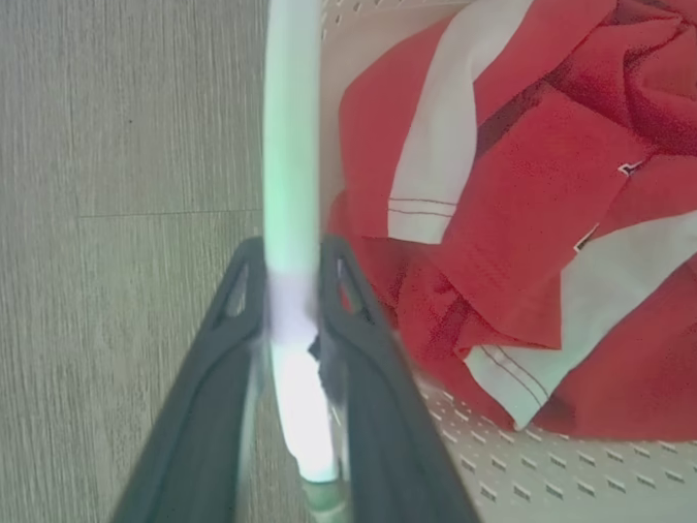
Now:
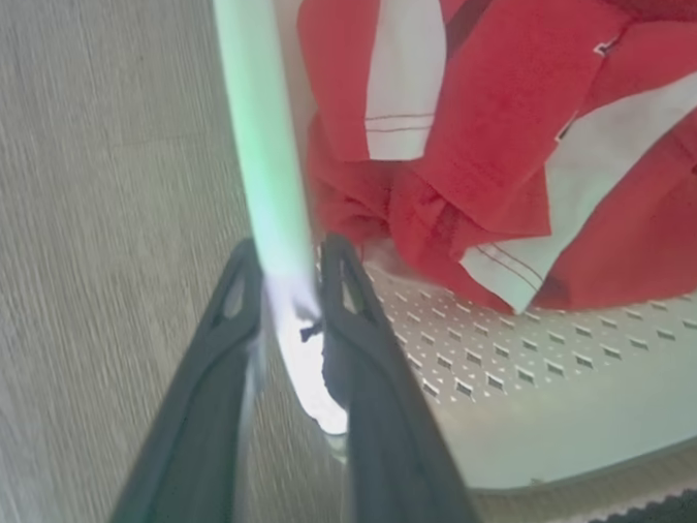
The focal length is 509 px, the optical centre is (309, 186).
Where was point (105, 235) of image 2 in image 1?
[58, 318]
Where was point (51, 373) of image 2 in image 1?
out of view
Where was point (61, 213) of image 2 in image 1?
[9, 287]
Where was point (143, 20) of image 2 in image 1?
[138, 79]
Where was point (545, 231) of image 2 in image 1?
moved
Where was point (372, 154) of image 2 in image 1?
moved
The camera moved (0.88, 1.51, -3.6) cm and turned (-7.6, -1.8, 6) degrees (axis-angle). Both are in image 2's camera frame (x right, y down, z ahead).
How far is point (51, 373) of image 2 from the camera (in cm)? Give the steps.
In image 1: out of view, so can't triangulate
Depth ≈ 30.8 cm
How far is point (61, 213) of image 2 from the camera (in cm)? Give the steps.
In image 1: (9, 287)
Lens distortion: small
Corrected for the turn = (9, 287) rotated by (7.6, 1.8, -6) degrees = (44, 246)
Parallax in y = 246 - 213 = 33 px
Pixels from centre = 246 - 186 = 60 px
Depth = (focal length × move down - pixels from centre × move ahead) / parallax = (509 × 1.51 - 60 × (-3.6)) / 33 = (768.59 - (-216)) / 33 = 984.59 / 33 = 29.8 cm
